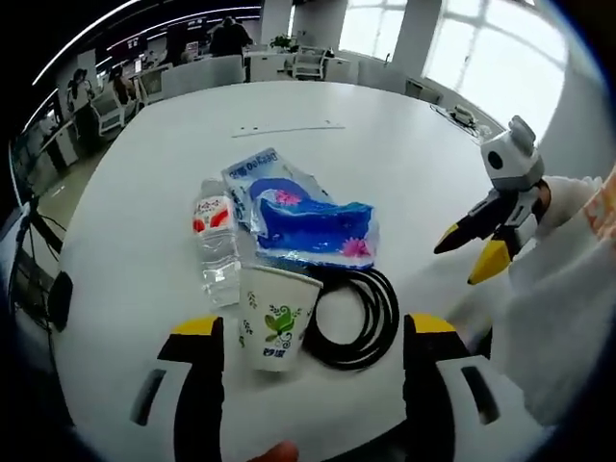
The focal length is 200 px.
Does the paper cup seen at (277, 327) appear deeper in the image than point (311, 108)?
no
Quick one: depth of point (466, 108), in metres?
1.517 m
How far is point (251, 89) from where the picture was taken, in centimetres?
66.4 cm
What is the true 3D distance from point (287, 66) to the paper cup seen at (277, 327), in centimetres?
339.3 cm
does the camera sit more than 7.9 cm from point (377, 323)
yes
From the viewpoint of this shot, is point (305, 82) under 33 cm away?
no
